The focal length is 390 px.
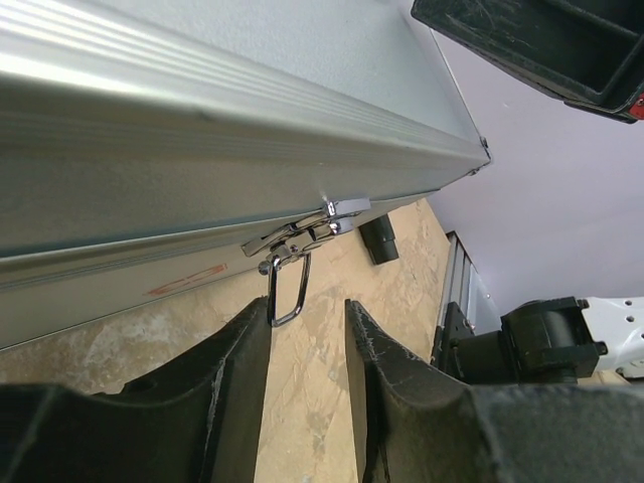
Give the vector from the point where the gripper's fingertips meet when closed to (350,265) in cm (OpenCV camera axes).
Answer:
(2.9, -0.5, 23.0)

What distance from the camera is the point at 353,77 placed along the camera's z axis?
10.1 centimetres

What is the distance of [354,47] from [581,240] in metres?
0.687

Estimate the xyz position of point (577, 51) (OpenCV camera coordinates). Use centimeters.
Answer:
(9.4, -7.3, 14.7)

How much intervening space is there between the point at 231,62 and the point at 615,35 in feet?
0.508

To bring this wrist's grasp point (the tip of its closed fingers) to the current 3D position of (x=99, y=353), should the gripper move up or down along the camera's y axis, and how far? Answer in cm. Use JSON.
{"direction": "down", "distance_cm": 2.3}

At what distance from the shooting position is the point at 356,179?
108 mm

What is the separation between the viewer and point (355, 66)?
0.344 ft

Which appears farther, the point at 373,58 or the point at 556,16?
the point at 556,16

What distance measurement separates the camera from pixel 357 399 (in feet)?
0.298

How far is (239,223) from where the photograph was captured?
0.096 meters

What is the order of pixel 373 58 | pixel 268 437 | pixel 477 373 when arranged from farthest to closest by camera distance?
pixel 477 373, pixel 268 437, pixel 373 58

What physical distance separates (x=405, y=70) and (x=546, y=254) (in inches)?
25.77

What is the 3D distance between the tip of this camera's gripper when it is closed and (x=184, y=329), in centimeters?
9.4

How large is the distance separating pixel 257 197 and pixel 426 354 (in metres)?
0.404

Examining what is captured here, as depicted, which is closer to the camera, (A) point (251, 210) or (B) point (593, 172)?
(A) point (251, 210)

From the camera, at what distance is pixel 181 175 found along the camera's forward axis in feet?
0.198

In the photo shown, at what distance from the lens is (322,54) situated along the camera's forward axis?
0.090m

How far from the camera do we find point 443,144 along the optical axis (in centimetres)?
13.5

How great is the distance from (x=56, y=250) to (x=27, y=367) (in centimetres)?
11.9

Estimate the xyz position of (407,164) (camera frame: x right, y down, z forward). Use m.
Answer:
(0.024, -0.025, 0.120)

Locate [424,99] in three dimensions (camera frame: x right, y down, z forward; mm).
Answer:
(35, -54, 144)

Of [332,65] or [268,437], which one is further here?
[268,437]

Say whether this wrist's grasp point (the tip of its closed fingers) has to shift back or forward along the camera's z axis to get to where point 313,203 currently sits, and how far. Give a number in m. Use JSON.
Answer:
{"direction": "back", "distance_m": 0.038}

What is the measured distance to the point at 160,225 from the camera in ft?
0.249

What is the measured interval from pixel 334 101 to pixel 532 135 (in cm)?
63.0

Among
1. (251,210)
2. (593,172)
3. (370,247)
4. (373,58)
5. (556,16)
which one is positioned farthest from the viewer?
(593,172)
